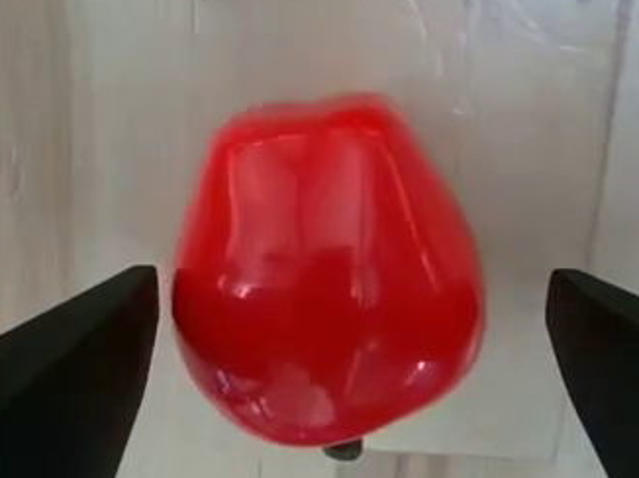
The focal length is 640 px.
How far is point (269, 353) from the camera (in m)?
0.091
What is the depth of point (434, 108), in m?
0.109
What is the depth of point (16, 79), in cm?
11.2
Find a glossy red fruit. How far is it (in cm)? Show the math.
Location: (330, 308)
Edges: (173, 307), (470, 233)
Size in pixels = √((470 − 173)² + (307 − 233)²) = 306 px
Real size ≈ 4.6 cm
Depth = focal length × real size ÷ size in pixels = 640 × 4.6 ÷ 306 = 9.6 cm
